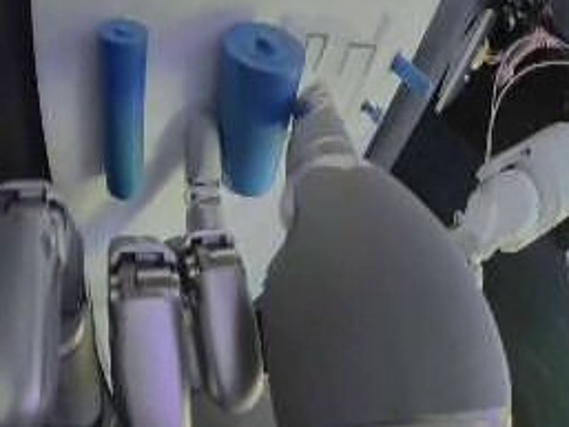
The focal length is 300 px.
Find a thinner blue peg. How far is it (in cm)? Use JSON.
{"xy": [125, 105], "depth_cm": 8.0}
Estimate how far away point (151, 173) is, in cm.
12.8
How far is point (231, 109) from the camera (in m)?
0.12
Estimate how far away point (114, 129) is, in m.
0.08
